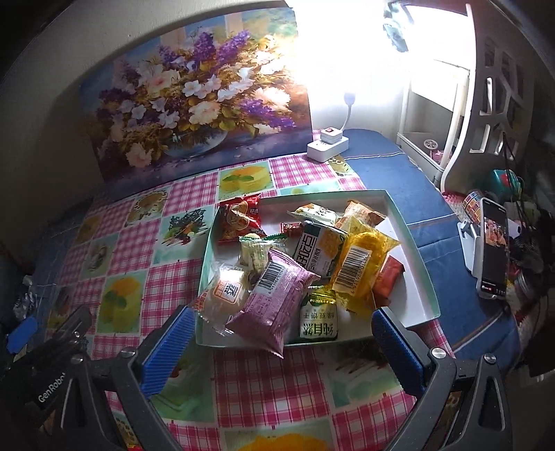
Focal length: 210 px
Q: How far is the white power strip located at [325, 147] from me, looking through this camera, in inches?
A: 17.1 in.
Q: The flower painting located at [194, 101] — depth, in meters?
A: I'd estimate 0.374 m.
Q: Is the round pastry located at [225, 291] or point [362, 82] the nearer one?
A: The round pastry located at [225, 291] is closest.
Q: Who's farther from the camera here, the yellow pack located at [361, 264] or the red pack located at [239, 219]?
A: The red pack is deeper.
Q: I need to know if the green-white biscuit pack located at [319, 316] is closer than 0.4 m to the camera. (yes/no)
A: Yes
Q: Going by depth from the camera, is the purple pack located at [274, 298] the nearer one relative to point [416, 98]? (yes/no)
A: Yes
